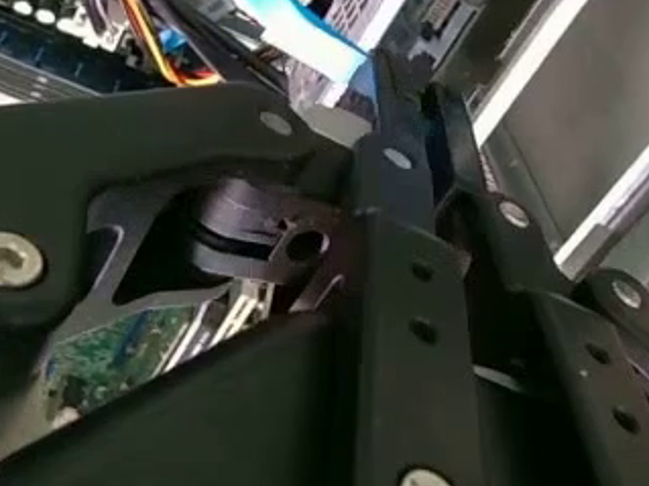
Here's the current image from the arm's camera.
1. Work out how far the spot at pixel [88, 401] is from the camera's viewpoint.
about 46.3 cm
2. How much distance separates the camera from the spot at pixel [108, 151]?
about 9.1 cm
3. i need the depth for the spot at pixel [475, 204]
about 12.3 cm
4. Which of the spot at pixel [330, 348] and the spot at pixel [247, 245] is the camera farther from?
the spot at pixel [247, 245]
5. Determine whether the spot at pixel [31, 181] is positioned at a distance of less than 4.4 cm from the camera.
no
